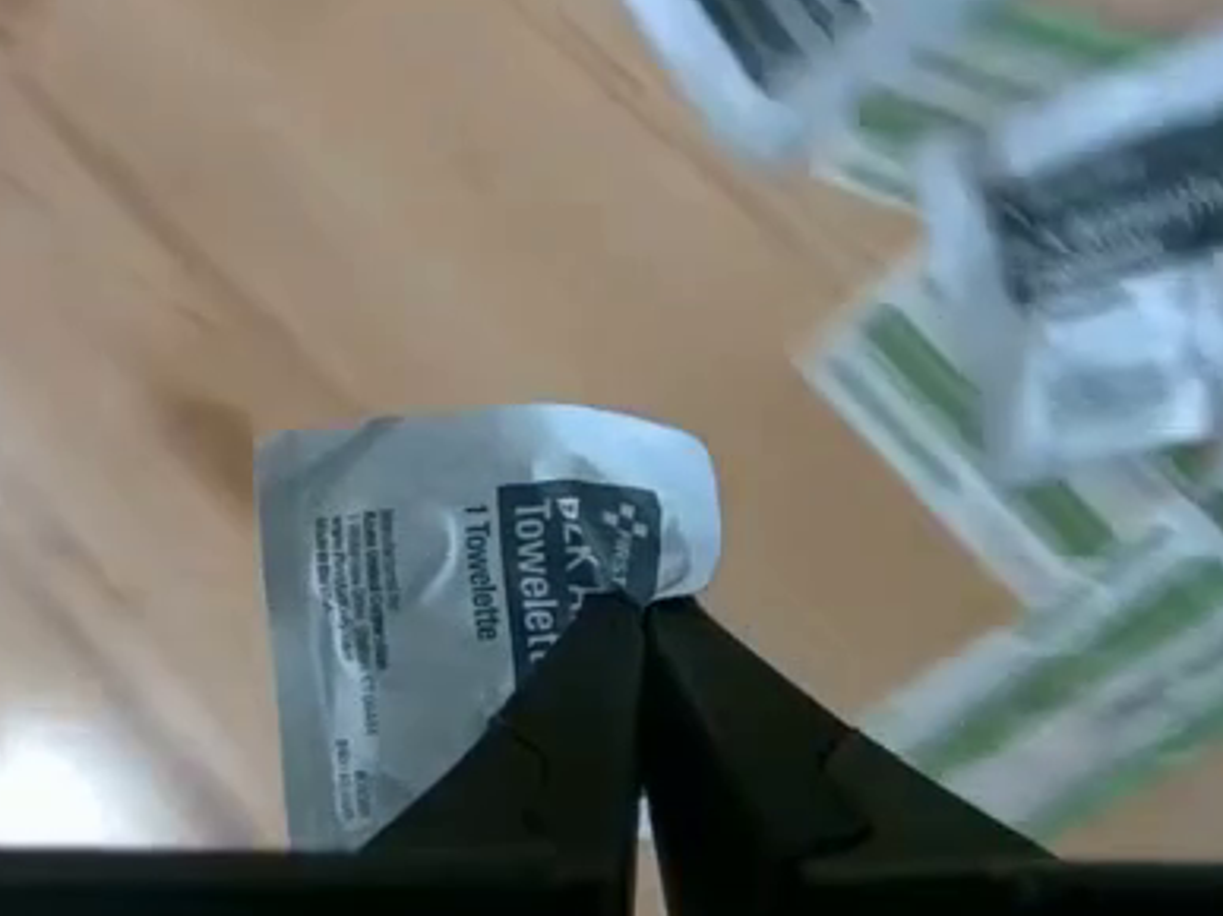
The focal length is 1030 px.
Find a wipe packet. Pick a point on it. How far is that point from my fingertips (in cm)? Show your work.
Where the fingertips would meet: pixel (657, 655), depth ~ 11.0 cm
Wipe packet: pixel (1095, 693), depth ~ 16.3 cm
Forward = object depth - fingertip depth = 16.3 - 11.0 = 5.3 cm
Right of the fingertips ~ 7.5 cm
Down from the fingertips ~ 1.6 cm
Total distance = sqrt(forward**2 + right**2 + down**2) = sqrt(5.3**2 + 7.5**2 + 1.6**2) = 9.3 cm
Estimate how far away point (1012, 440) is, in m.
0.161
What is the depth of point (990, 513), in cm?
16.5
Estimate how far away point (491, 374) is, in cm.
19.5
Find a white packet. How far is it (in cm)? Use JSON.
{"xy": [453, 519], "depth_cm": 11.3}
